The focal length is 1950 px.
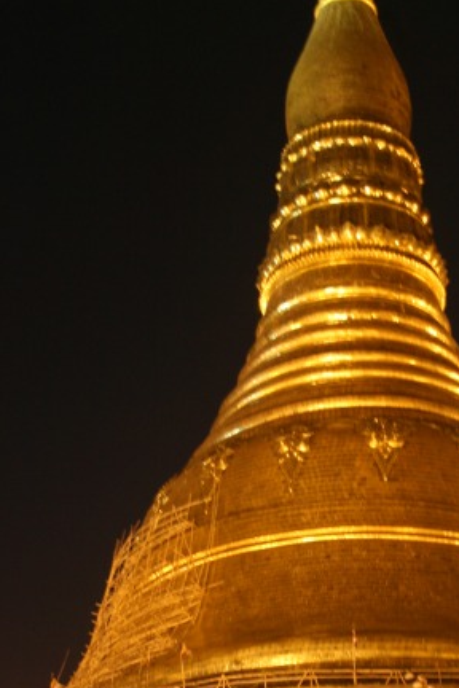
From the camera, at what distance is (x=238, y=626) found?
28.8m

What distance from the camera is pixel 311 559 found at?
2922 cm

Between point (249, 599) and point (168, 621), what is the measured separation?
1282 millimetres

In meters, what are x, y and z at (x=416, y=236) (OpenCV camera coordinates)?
(3.48, -1.99, 36.42)

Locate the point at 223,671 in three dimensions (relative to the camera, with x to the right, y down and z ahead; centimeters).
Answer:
(-8, 465, 2750)

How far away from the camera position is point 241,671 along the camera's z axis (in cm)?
2726

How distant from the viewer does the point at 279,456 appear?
30.8m

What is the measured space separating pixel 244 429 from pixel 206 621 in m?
4.20

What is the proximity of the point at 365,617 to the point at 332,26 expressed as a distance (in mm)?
16169

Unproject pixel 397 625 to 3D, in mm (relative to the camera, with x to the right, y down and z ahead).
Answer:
(2434, 4067, 28009)

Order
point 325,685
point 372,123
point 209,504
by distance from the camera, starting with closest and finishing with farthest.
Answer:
1. point 325,685
2. point 209,504
3. point 372,123

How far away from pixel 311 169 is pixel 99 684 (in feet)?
41.3

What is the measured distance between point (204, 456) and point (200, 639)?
13.7 ft

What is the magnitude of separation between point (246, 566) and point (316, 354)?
5.10m

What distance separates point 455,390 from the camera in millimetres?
33208

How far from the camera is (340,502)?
98.2 feet

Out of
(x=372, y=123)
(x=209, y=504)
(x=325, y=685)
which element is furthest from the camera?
(x=372, y=123)

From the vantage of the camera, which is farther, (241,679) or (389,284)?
(389,284)

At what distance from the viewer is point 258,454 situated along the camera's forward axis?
31164mm

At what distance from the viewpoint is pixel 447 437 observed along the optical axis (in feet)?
102

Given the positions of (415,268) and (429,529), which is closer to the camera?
(429,529)

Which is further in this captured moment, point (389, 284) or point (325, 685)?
point (389, 284)

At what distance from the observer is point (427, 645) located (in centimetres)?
2735
